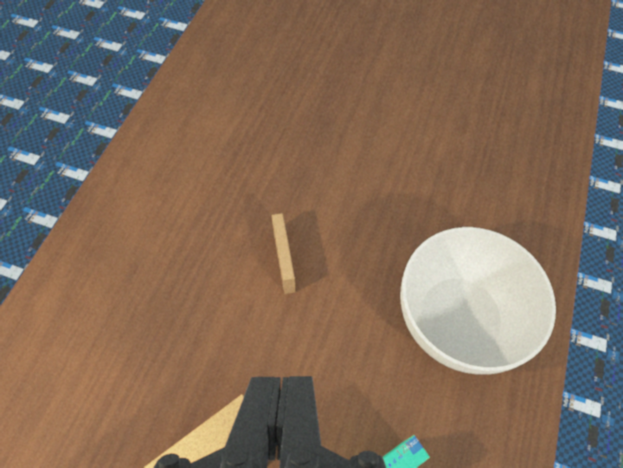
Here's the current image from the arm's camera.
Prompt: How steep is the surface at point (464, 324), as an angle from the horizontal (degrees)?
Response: 0

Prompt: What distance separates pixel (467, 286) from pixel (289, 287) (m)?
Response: 0.185

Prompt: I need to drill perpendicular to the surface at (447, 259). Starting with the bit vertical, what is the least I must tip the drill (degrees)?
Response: 56

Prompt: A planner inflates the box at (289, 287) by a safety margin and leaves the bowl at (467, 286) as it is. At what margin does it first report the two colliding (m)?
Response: 0.102

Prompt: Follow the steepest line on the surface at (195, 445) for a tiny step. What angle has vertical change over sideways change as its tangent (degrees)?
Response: 0

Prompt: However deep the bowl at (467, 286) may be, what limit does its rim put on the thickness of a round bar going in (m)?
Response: 0.132

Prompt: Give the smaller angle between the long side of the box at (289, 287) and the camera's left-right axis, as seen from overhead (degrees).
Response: 79

